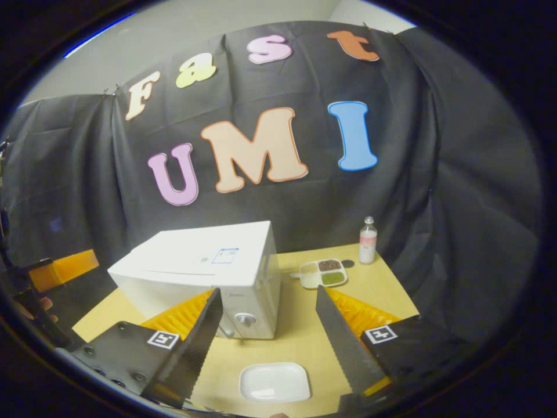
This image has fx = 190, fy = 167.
<question>Is point (270,310) less than 200mm out from the lens? Answer yes or no.</question>
<answer>No.</answer>
<question>Please report the distance between the lens and point (303,291). Roughly is fine.</question>
<answer>About 518mm.</answer>
<question>Out of point (394,232) and point (159,322), which is closer in?</question>
<answer>Point (159,322).</answer>
